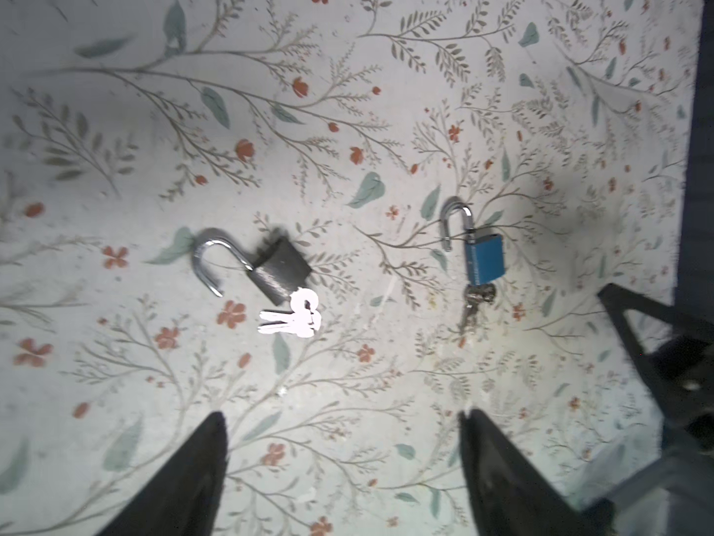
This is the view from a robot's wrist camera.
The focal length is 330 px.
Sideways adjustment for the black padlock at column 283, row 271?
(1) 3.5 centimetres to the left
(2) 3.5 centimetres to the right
1
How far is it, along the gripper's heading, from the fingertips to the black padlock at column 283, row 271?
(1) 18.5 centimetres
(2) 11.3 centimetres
2
